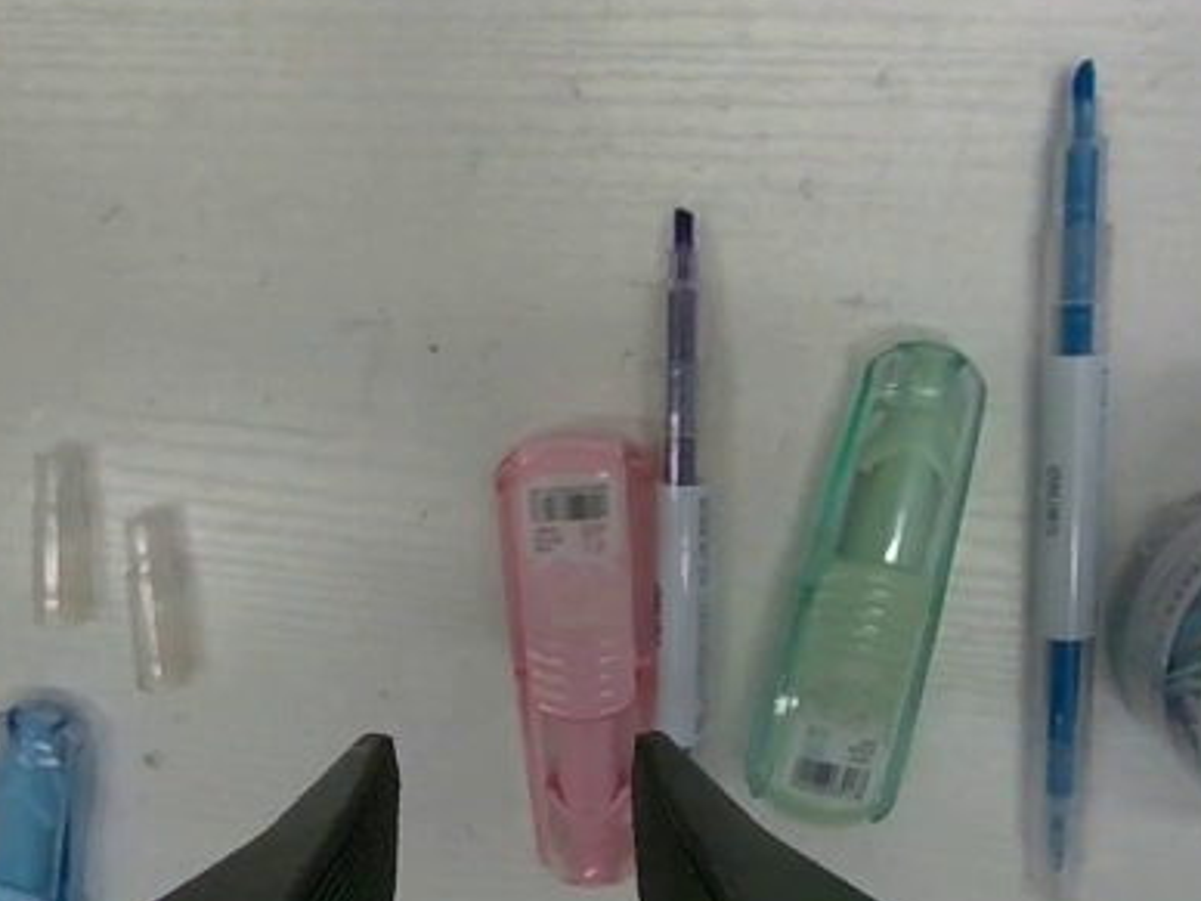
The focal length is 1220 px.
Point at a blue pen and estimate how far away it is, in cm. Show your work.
Location: (1075, 373)
Endpoints: (1055, 899), (1085, 64)
Apparent span = sqrt((1085 - 1055)^2 + (899 - 64)^2) = 836 px
Real span ≈ 14.7 cm
Depth = focal length * real span / apparent span = 1220 * 14.7 / 836 = 21.5 cm
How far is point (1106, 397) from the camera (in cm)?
20.5
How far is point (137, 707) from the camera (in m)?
0.241
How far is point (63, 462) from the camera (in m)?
0.229
